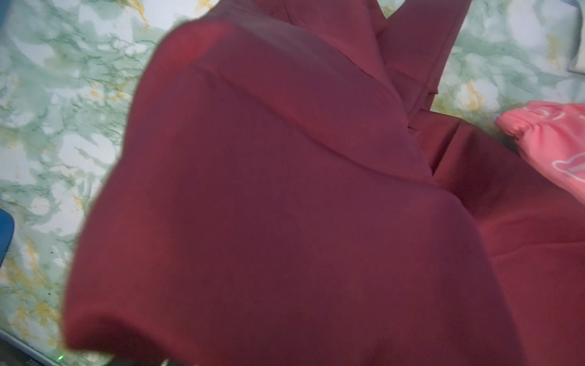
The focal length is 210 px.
How far from the point at (x=544, y=330) is the point at (x=93, y=65)? Use mm.
589 millimeters.
Tell me the distance between the point at (x=445, y=40) and the point at (x=525, y=229). Use mm.
179 millimeters.
The point at (x=546, y=331) and the point at (x=404, y=44): distance? Use mm.
288 millimeters.
distance from camera to the point at (x=544, y=330)? Use mm.
186 millimeters.
